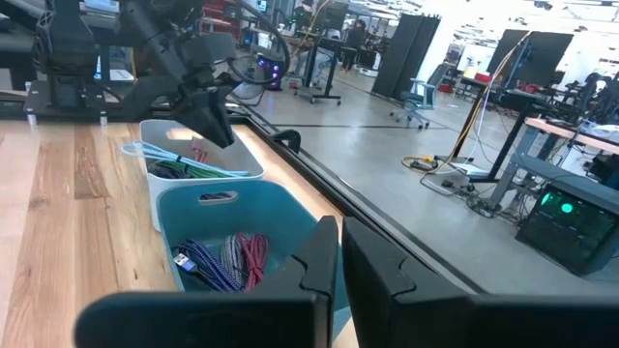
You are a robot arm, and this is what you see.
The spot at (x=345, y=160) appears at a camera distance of 2.59m.
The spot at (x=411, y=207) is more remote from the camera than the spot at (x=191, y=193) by 1.76m.
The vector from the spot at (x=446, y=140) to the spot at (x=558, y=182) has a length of 2.07m.
